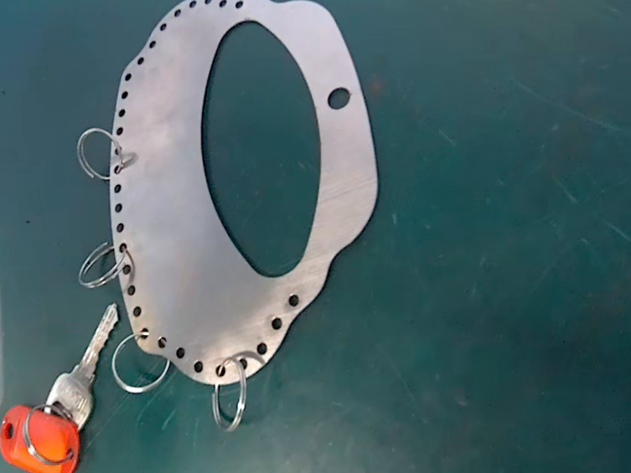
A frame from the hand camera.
In this picture, how far from the camera is the surface at (266,223), in meters? Round it.
Answer: around 0.21 meters
In this picture, how far from the camera is the surface at (443,270), in meters? Round it.
Answer: around 0.19 meters
In this picture, how far from the camera is the surface at (49,472), in meters? Round it.
Answer: around 0.21 meters
In this picture, how far from the camera is the surface at (310,377), in meters? Round it.
Answer: around 0.19 meters
